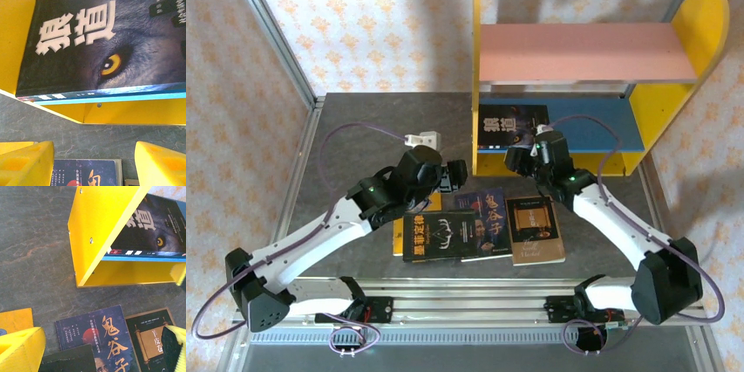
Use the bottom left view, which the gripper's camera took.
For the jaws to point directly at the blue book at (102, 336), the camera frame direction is down.
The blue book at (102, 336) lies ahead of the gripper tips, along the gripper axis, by 6.9 in.
